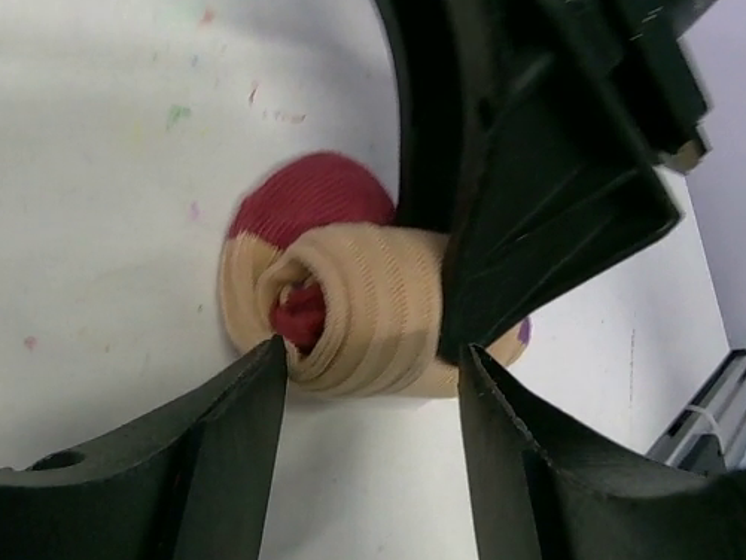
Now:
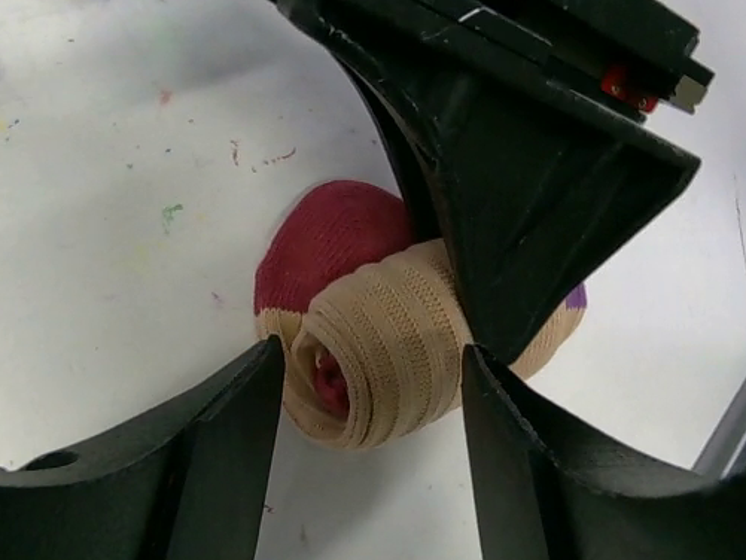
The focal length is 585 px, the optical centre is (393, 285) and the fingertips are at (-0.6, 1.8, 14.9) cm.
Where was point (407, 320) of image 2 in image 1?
[400, 281]
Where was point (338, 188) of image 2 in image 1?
[339, 160]
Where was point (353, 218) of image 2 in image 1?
[350, 187]
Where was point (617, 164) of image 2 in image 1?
[617, 198]
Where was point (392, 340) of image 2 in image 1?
[384, 294]
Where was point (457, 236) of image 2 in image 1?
[476, 208]
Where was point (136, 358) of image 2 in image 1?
[97, 227]
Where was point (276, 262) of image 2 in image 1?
[266, 198]
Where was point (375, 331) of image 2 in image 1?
[372, 280]
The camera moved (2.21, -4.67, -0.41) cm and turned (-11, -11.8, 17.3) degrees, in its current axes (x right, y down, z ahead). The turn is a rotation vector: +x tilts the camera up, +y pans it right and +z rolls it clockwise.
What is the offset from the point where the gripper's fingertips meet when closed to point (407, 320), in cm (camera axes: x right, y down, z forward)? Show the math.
Match in image 1: (400, 281)
Lens distortion: small
Corrected for the turn = (400, 281) rotated by (11, 11.8, -17.3) degrees = (503, 146)
Parallax in y = 146 - 320 = -174 px
Pixels from centre = 146 - 285 = -139 px
Depth = (focal length * move down - pixels from centre * move ahead) / parallax = (585 * (-4.67) - (-139) * (-0.41)) / (-174) = (-2731.95 - 56.99) / (-174) = -2788.94 / (-174) = 16.0 cm
Right of the camera = (x - centre x) * depth / focal length = (407 - 393) * 16.0 / 585 = 0.4 cm
Down from the camera = (y - centre y) * depth / focal length = (320 - 285) * 16.0 / 585 = 1.0 cm
Offset = (right, down, depth) - fingertips = (0.4, 1.0, 16.0) - (-0.6, 1.8, 14.9) = (1.0, -0.8, 1.1) cm
Between the fingers? maybe
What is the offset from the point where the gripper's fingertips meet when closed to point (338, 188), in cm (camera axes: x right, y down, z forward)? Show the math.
Match in image 1: (339, 160)
Lens distortion: small
Corrected for the turn = (339, 160) rotated by (11, 11.8, -17.3) degrees = (404, 43)
Parallax in y = 43 - 188 = -145 px
Pixels from centre = 43 - 285 = -242 px
Depth = (focal length * move down - pixels from centre * move ahead) / parallax = (585 * (-4.67) - (-242) * (-0.41)) / (-145) = (-2731.95 - 99.22) / (-145) = -2831.17 / (-145) = 19.5 cm
Right of the camera = (x - centre x) * depth / focal length = (338 - 393) * 19.5 / 585 = -1.8 cm
Down from the camera = (y - centre y) * depth / focal length = (188 - 285) * 19.5 / 585 = -3.2 cm
Offset = (right, down, depth) - fingertips = (-1.8, -3.2, 19.5) - (-0.6, 1.8, 14.9) = (-1.2, -5.0, 4.6) cm
Between the fingers? no
